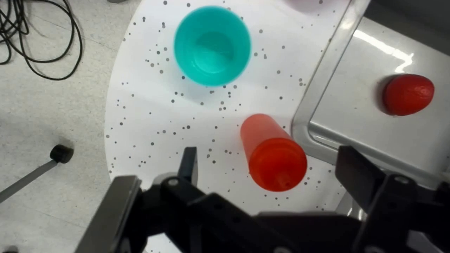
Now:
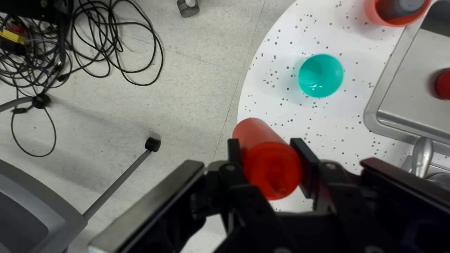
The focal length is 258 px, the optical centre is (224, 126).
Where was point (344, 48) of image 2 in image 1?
[266, 23]
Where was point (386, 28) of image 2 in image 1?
[324, 0]
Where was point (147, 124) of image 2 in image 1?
[57, 128]
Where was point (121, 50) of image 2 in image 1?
[26, 33]
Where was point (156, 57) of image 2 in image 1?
[73, 47]
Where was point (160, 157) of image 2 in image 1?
[71, 170]
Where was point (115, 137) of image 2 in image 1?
[13, 141]
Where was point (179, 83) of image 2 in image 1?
[101, 81]
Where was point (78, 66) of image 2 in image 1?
out of view
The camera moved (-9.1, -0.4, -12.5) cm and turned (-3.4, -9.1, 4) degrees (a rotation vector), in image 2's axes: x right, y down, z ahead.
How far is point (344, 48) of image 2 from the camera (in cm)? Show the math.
In image 1: (266, 23)
Lens distortion: small
Without the rotation = (266, 23) rotated by (3.4, 9.1, -4) degrees = (303, -4)
Shift in y = -4 - 48 = -52 px
Pixels from centre = -4 - 126 = -130 px
Depth = (focal length * move down - pixels from centre * move ahead) / shift = (258 * (-0.4) - (-130) * (-12.5)) / (-52) = (-103.2 - 1625) / (-52) = -1728.2 / (-52) = 33.2 cm
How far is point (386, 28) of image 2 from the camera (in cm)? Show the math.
In image 1: (324, 0)
Lens distortion: small
Without the rotation = (324, 0) rotated by (3.4, 9.1, -4) degrees = (368, -40)
Shift in y = -40 - 28 = -68 px
Pixels from centre = -40 - 126 = -166 px
Depth = (focal length * move down - pixels from centre * move ahead) / shift = (258 * (-0.4) - (-166) * (-12.5)) / (-68) = (-103.2 - 2075) / (-68) = -2178.2 / (-68) = 32.0 cm
